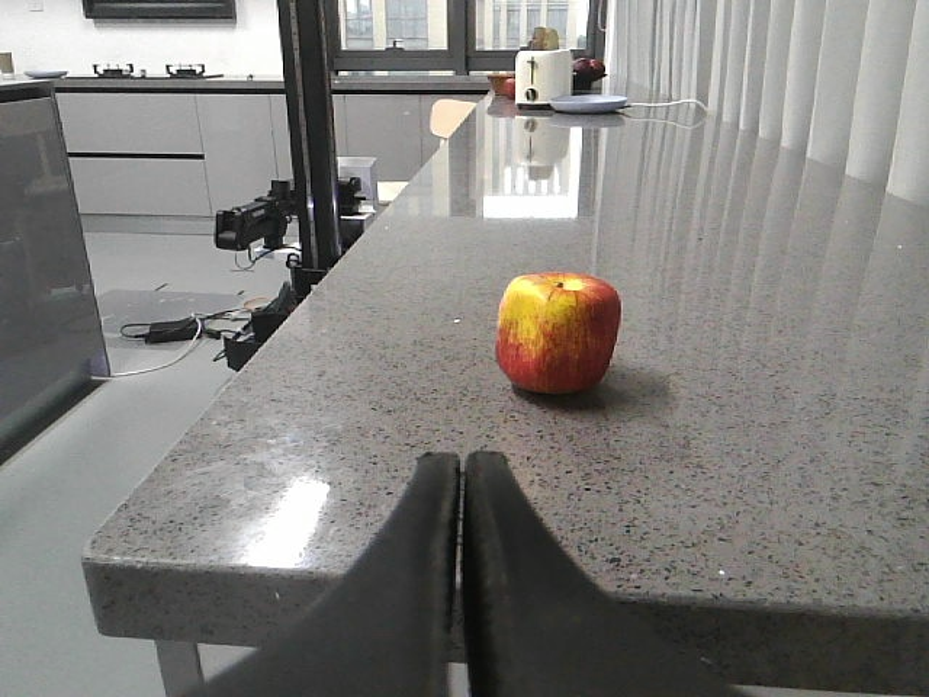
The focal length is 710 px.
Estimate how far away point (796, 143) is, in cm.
135.3
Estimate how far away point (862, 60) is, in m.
1.088
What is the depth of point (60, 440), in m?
2.051
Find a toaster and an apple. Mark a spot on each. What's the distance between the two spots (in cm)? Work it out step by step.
Toaster: pixel (545, 76), depth ≈ 221.9 cm
Apple: pixel (556, 334), depth ≈ 38.6 cm
Difference in the image plane ≈ 80.1 cm
Depth difference = 221.9 − 38.6 = 183.3 cm
Distance = √(difference in the image plane² + depth difference²) = √(80.1² + 183.3²) = 200.0 cm
